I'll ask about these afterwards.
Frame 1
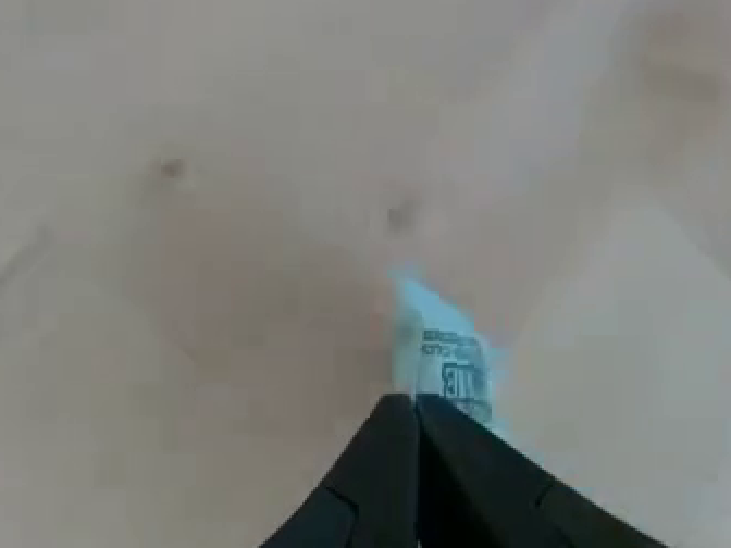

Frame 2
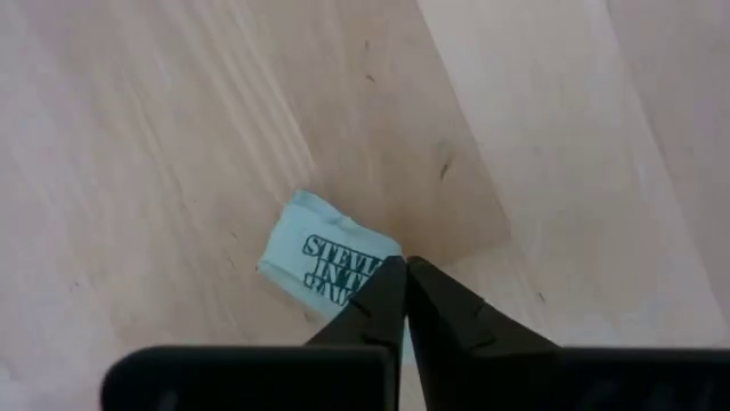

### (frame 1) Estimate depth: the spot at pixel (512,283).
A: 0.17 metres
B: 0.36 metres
A

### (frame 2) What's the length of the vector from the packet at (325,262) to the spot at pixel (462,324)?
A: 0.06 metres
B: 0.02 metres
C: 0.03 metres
A

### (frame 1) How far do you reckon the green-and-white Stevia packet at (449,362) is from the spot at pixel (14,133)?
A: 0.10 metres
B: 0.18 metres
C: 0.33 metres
A

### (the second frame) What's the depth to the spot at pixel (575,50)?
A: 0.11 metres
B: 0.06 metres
A

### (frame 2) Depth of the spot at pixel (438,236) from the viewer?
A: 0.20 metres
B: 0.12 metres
B

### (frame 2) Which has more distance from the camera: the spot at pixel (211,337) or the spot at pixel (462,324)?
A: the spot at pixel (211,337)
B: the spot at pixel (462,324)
A

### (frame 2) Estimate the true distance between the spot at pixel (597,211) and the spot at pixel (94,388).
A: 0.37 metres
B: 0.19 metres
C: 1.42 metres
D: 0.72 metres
B

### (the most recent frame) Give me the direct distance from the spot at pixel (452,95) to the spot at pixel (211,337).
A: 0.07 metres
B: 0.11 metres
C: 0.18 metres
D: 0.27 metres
B

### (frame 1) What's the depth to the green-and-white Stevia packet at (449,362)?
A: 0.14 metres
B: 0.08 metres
A

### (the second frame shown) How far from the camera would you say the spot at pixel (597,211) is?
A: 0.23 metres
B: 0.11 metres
B

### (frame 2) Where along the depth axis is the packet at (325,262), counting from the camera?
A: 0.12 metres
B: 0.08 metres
A

